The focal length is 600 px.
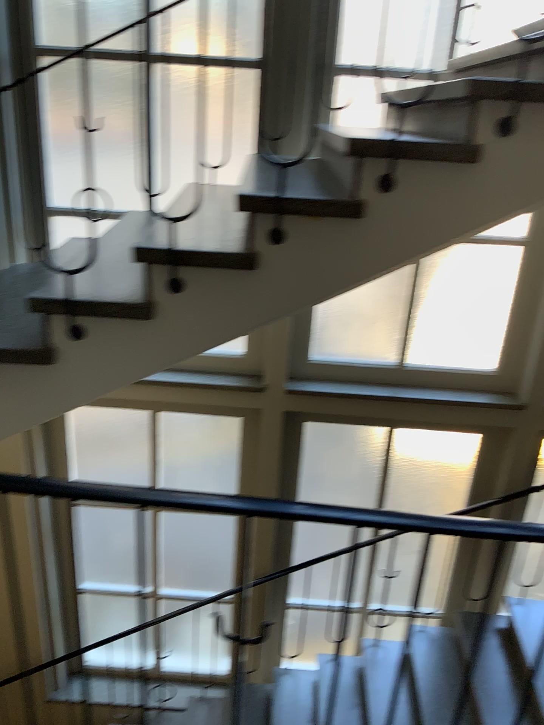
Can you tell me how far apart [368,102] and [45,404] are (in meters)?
2.39

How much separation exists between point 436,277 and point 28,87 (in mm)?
2599

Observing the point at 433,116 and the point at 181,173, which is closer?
the point at 433,116

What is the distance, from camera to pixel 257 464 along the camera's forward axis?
13.9 feet

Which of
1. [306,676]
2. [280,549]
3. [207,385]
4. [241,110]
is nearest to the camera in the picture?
[241,110]

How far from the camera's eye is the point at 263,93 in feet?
11.0

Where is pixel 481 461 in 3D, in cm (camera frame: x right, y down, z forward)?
(154, 78, 439)

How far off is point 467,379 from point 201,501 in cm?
313

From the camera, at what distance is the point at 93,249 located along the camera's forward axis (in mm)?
2168

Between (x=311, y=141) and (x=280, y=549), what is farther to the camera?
(x=280, y=549)

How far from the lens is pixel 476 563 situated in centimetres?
448

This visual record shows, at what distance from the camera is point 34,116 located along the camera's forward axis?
327 centimetres

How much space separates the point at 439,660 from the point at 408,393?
5.83ft

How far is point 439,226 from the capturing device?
170 cm

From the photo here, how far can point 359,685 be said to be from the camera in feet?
13.2

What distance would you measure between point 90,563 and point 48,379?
3.32 metres

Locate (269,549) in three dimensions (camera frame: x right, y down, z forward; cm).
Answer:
(-1, 150, 465)

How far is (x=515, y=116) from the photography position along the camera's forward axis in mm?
1586

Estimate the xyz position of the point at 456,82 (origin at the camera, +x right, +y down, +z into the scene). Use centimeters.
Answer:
(49, -72, 160)

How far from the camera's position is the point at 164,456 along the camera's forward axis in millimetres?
4492

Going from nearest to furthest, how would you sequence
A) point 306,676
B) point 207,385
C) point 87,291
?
point 87,291, point 207,385, point 306,676

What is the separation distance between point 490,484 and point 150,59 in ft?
11.5

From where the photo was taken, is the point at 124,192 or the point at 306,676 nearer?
the point at 124,192
